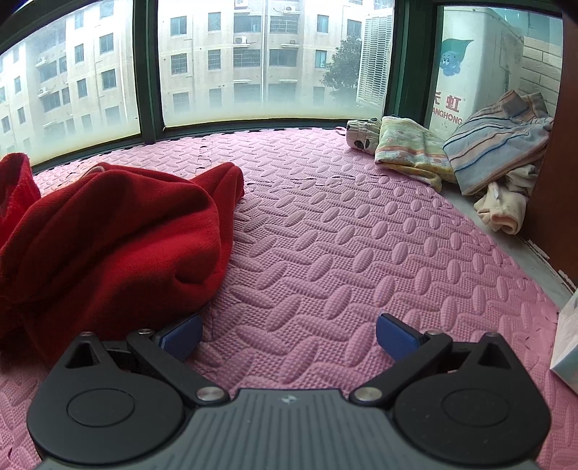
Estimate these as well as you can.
Which one's nearer, the spot at (354, 383) or the spot at (240, 206)?
a) the spot at (240, 206)
b) the spot at (354, 383)
Answer:
b
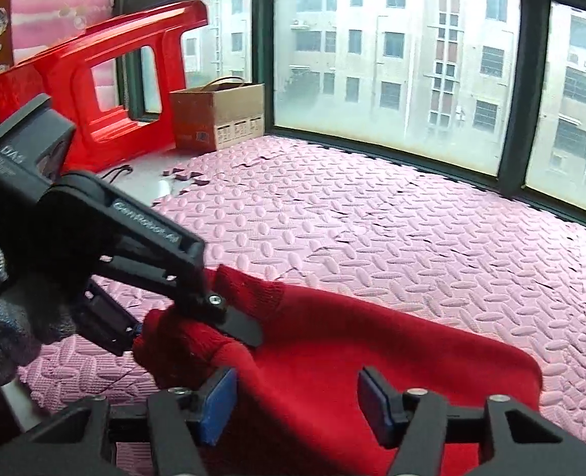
Which one's nearer, the spot at (559, 347) or the spot at (435, 416)?
a) the spot at (559, 347)
b) the spot at (435, 416)
Answer:
b
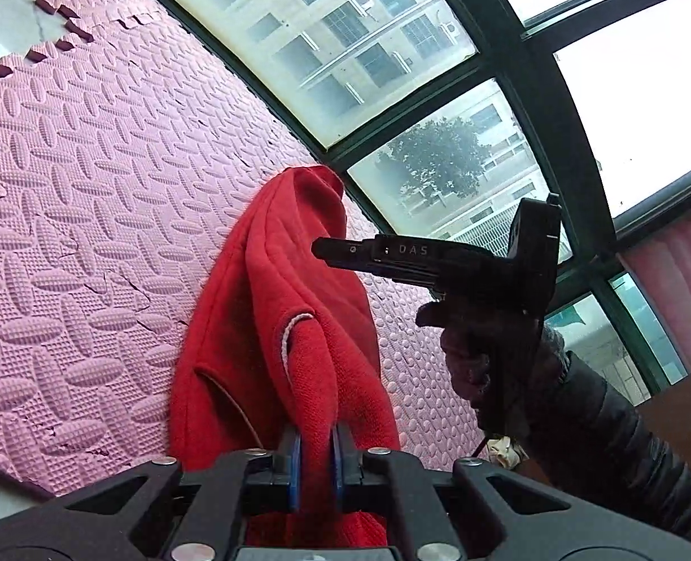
Which one's nearer, the spot at (27, 395) or the spot at (499, 137)?
a) the spot at (27, 395)
b) the spot at (499, 137)
Answer:
a
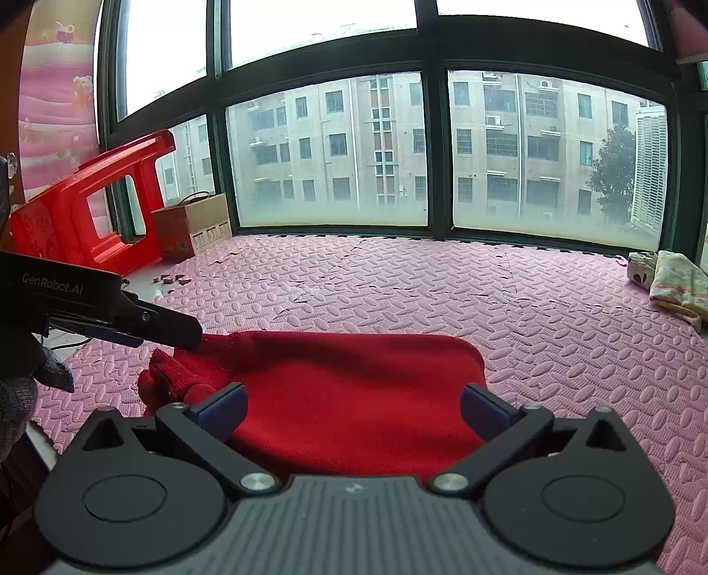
Which one's nearer, the spot at (149, 436) or the spot at (317, 47)?
a) the spot at (317, 47)
b) the spot at (149, 436)
Answer:
b
